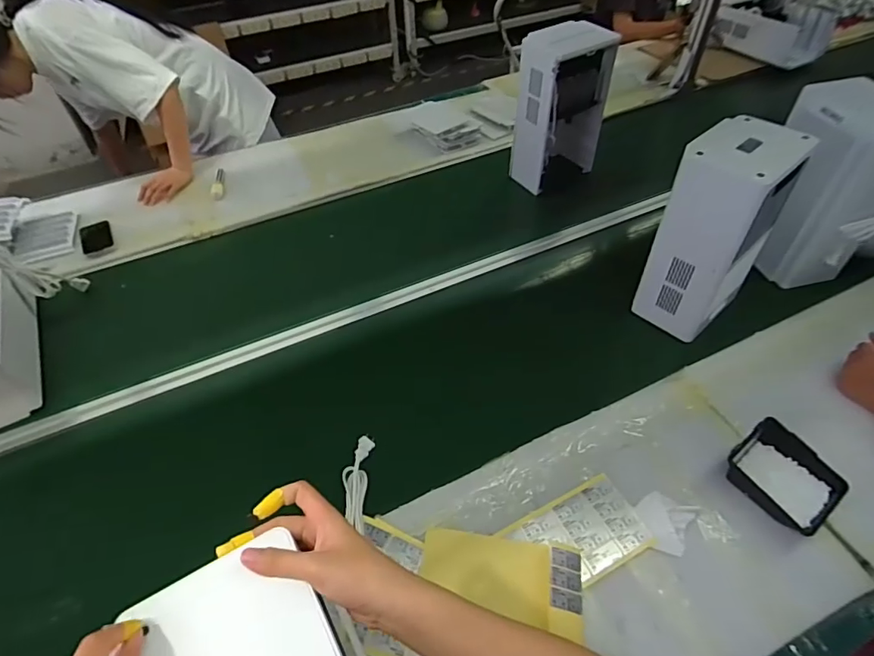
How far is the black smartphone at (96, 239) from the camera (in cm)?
122.7
